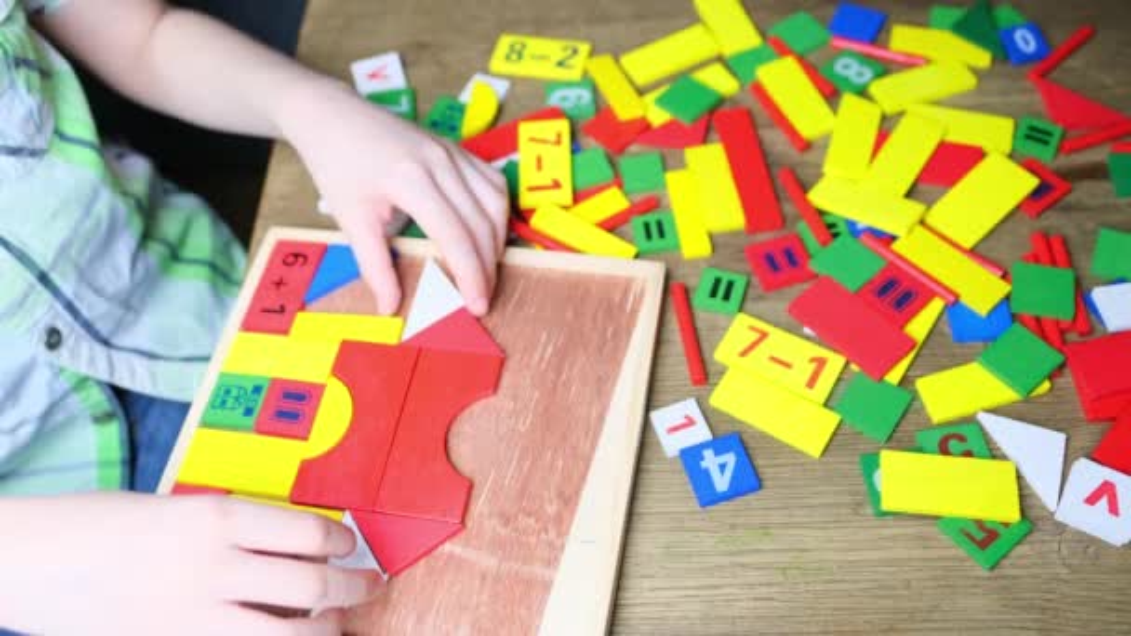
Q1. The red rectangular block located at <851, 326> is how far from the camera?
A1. 58.9 cm

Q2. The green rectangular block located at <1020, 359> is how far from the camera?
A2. 57.3 cm

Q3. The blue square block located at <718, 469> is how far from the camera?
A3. 55.3 cm

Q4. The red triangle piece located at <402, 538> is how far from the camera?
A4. 54.4 cm

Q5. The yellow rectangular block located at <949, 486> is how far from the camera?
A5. 54.3 cm

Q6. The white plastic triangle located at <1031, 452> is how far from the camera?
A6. 54.9 cm

